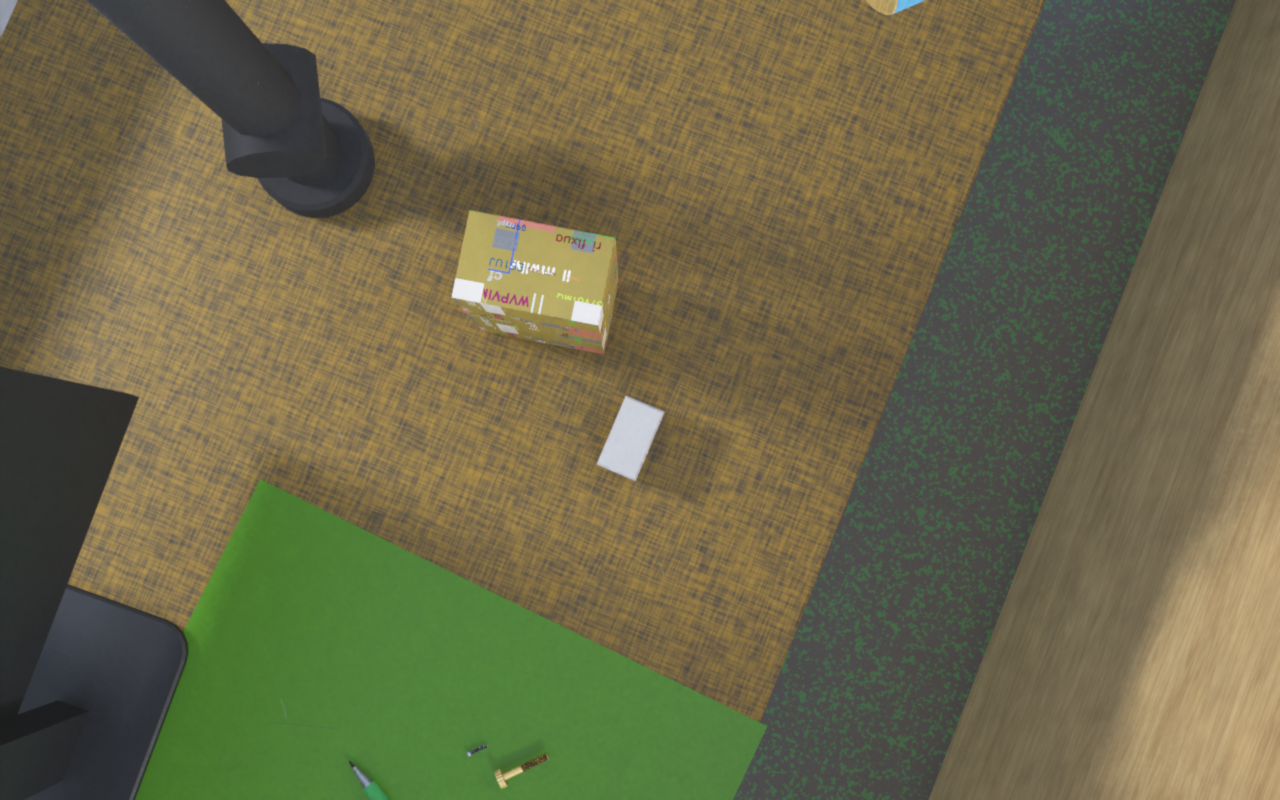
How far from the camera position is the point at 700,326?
104.0 centimetres

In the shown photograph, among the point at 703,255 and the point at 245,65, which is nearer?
the point at 245,65

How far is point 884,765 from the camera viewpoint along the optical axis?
1697 mm

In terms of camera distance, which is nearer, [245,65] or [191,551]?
[245,65]

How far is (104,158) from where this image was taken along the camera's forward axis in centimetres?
104.8

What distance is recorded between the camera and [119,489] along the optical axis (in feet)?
3.374

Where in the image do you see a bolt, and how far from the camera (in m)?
(518, 770), 1.003 m

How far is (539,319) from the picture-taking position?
0.892 metres

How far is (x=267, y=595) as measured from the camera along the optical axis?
40.24 inches

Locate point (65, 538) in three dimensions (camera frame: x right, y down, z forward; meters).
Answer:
(-0.399, 0.096, 0.919)

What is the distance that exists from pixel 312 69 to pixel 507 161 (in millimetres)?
191

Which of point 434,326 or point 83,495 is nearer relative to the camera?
point 83,495

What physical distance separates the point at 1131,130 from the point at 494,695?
1219mm

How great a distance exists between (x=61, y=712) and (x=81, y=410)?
0.837ft

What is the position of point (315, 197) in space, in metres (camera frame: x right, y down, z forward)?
(-0.248, -0.155, 1.011)

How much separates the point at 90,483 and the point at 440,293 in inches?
11.51

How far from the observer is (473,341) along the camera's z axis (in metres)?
1.039

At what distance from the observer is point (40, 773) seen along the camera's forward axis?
0.951 metres
